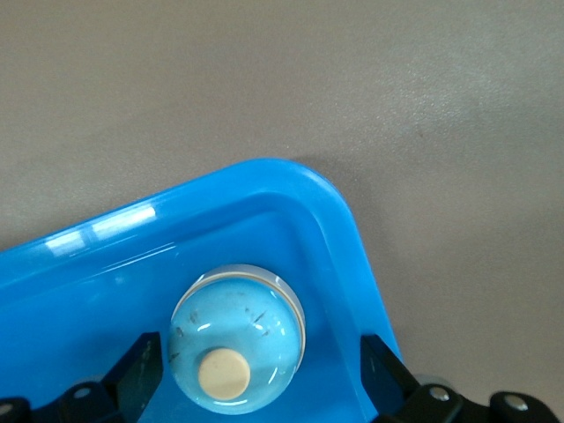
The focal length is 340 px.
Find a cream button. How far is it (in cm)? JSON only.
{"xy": [224, 372], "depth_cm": 13.0}
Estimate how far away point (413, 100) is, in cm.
15.9
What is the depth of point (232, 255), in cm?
16.7
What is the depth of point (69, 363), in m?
0.177
